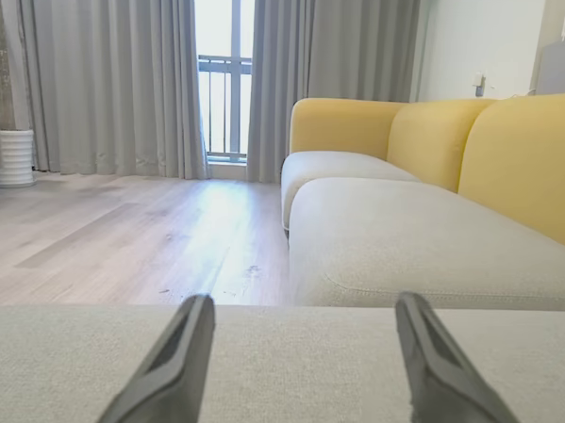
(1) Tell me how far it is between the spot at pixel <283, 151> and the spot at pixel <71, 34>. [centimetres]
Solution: Close to 182 cm.
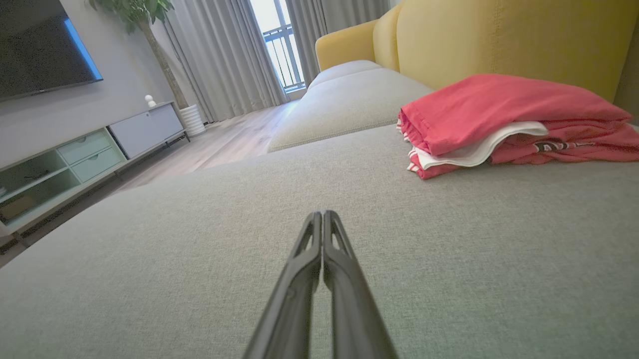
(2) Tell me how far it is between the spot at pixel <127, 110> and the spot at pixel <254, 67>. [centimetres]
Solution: Close to 176 cm.
